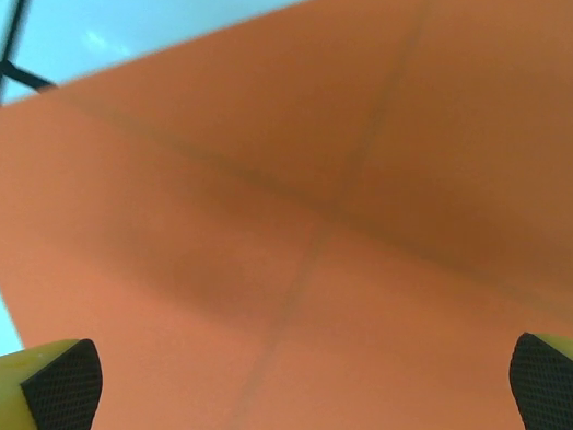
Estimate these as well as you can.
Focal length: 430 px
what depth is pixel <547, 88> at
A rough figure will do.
111 mm

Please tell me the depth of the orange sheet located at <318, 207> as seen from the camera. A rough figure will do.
122 mm

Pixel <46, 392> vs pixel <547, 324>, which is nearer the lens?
Pixel <46, 392>

